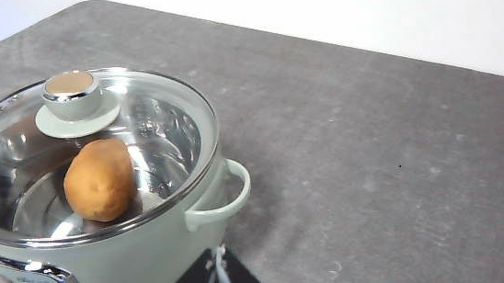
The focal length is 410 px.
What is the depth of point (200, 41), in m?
0.81
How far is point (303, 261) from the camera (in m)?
0.43
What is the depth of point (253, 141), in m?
0.58
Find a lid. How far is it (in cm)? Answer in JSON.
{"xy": [8, 161], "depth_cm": 40.1}
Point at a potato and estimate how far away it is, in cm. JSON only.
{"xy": [100, 189], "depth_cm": 38.5}
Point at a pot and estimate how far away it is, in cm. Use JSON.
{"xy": [45, 263], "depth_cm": 30.1}
